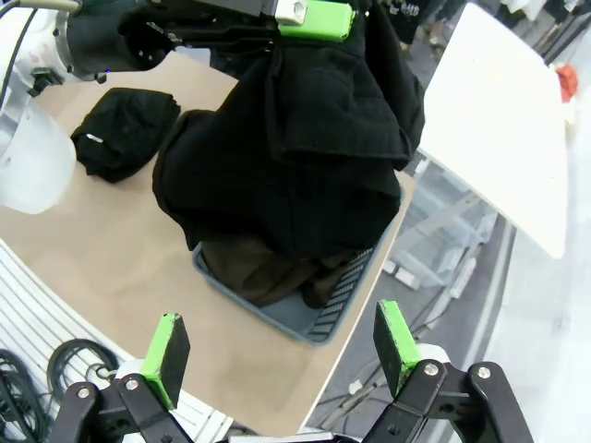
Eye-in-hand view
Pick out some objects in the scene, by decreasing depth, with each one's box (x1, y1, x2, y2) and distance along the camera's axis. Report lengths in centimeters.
- clear plastic bin: [390, 161, 496, 287]; 169.3 cm
- white board: [420, 4, 568, 258]; 88.8 cm
- coiled black cable: [46, 339, 119, 402]; 55.4 cm
- gray plastic basket: [193, 245, 376, 346]; 55.3 cm
- dark brown garment: [201, 237, 355, 308]; 49.2 cm

